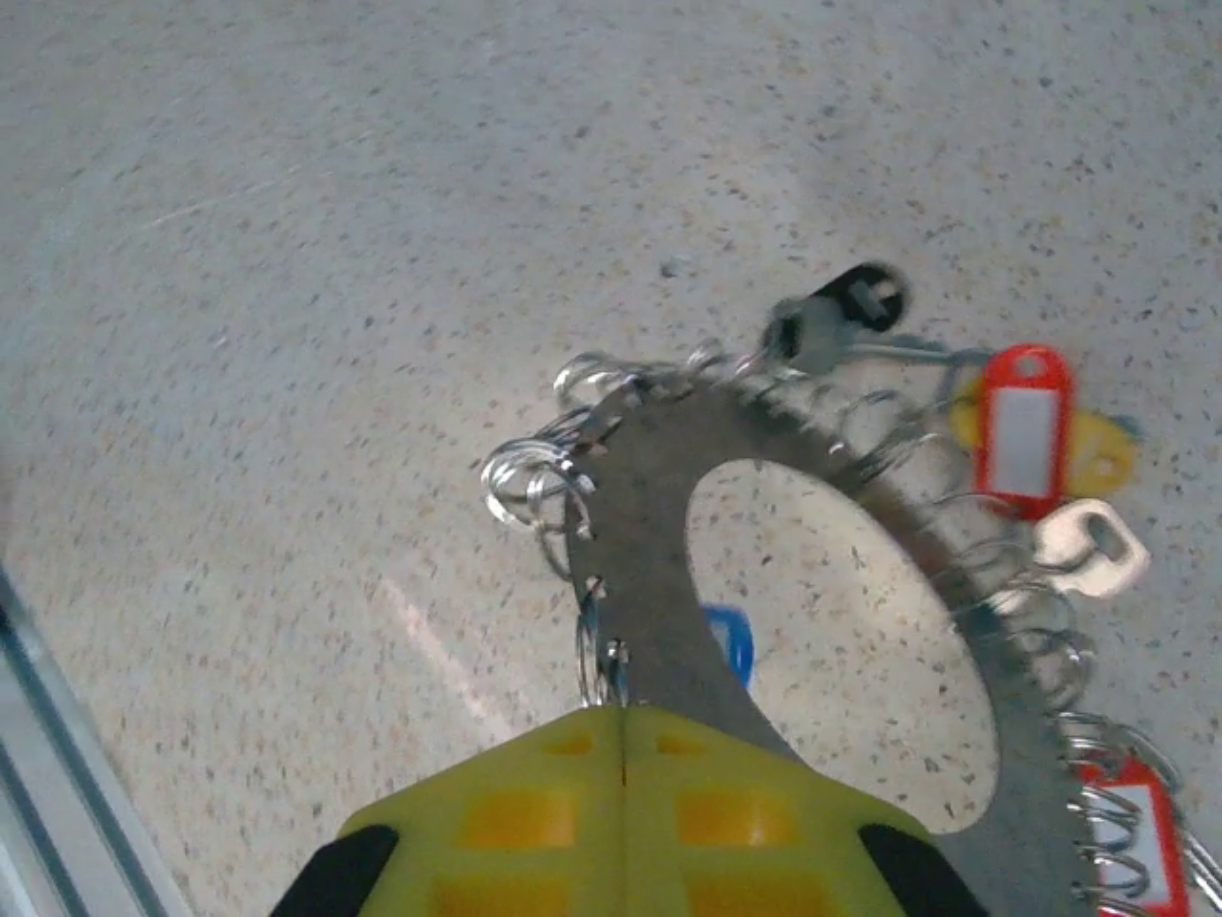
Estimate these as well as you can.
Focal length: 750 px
How long is the red tag at x=1024, y=411, as best you can tell?
A. 5 centimeters B. 9 centimeters

A. 5 centimeters

